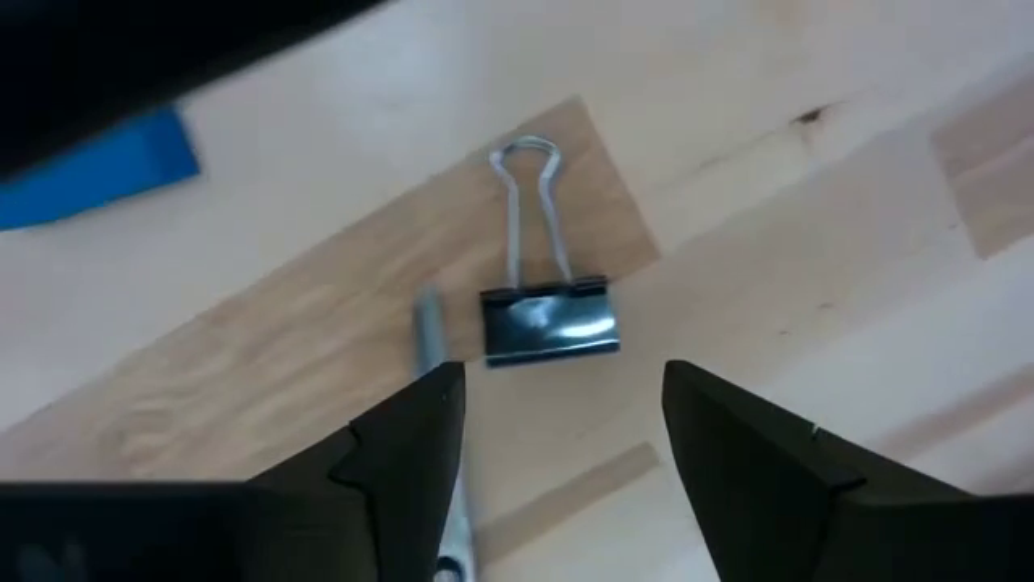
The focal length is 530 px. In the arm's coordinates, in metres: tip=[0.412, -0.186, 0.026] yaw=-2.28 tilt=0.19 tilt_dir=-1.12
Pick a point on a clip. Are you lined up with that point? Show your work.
Clip: at (550, 320)
Where the gripper would land: (551, 351)
Gap right in the image ≈ -0.001 m
Gap up in the image ≈ 0.009 m
Image right, in the arm's axes = (cos(yaw), sin(yaw)) = (cos(-2.28), sin(-2.28)) = (-0.651, -0.759)
Image up, in the arm's axes = (-sin(yaw), cos(yaw)) = (0.759, -0.651)
Move = gap right · image right + gap up · image up = -0.001 · (-0.651, -0.759) + 0.009 · (0.759, -0.651) = (0.007, -0.005) m
Target = tip + move = (0.412, -0.186) + (0.007, -0.005) = (0.419, -0.191) m
Distance to move = √(0.007² + (-0.005)²) = 0.009 m
Lined up (within 0.02 m)? 0.009 < 0.02, so yes
